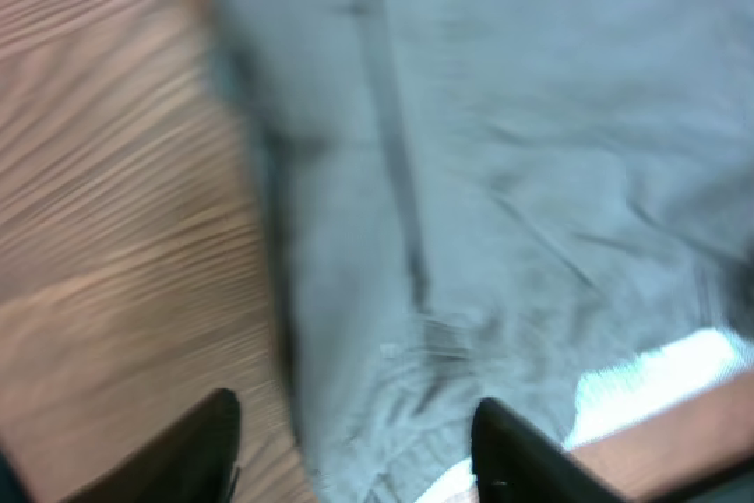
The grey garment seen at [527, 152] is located 256 millimeters from the end effector's fingertips.
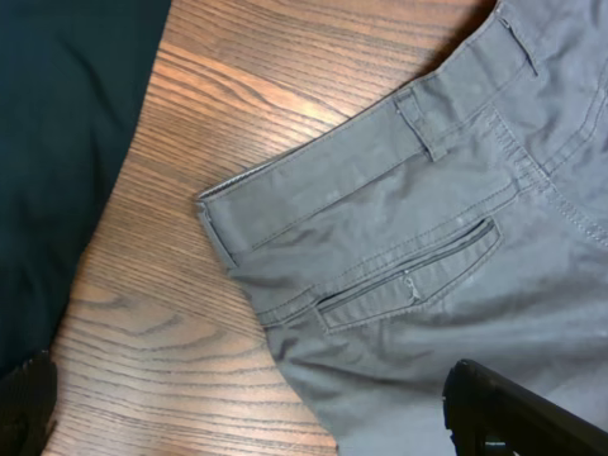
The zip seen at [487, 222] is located 244 millimeters from the end effector's fingertips.
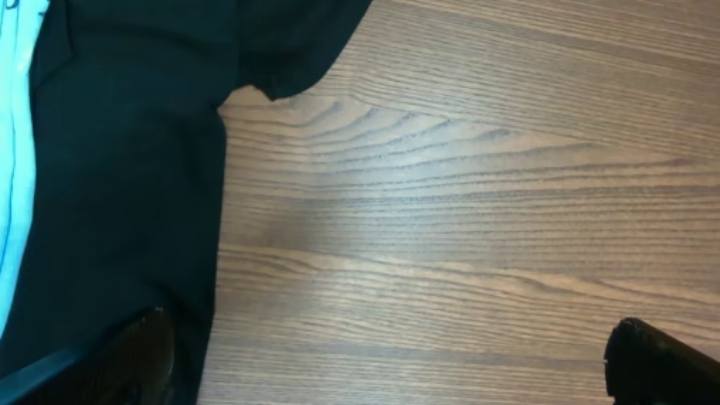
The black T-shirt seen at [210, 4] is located 312 millimeters from the end effector's fingertips.
